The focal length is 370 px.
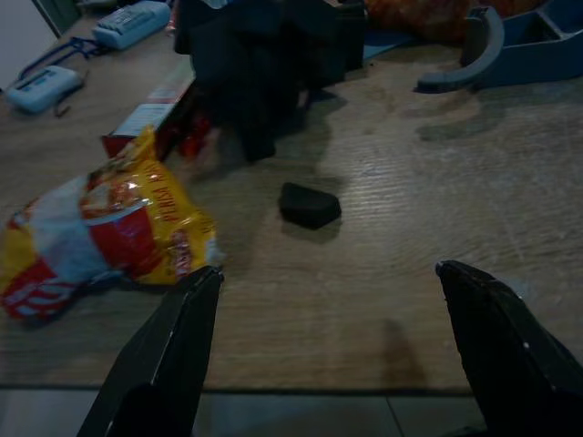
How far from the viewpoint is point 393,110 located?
0.766 ft

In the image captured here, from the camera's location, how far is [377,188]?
19.4 cm

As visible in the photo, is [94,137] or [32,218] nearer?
[32,218]

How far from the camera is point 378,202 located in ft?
0.61

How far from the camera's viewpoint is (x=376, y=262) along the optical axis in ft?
0.54

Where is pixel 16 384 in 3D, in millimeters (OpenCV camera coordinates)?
(-124, 74, 162)

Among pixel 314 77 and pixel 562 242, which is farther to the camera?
pixel 314 77

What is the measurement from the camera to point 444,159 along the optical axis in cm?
19.7

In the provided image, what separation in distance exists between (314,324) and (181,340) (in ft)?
0.28

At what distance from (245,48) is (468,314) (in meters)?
0.16

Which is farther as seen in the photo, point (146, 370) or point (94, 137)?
point (94, 137)

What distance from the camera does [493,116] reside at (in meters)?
0.21

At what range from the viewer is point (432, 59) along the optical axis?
0.26 metres

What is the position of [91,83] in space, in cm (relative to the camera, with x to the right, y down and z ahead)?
(-20.3, -13.6, 36.4)

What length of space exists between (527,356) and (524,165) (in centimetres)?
14.7

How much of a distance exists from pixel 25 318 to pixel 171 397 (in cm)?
14.0

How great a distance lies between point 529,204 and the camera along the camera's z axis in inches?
6.60

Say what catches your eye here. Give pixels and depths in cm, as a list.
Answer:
- yellow-and-red snack packet [100,228]: 15.9 cm
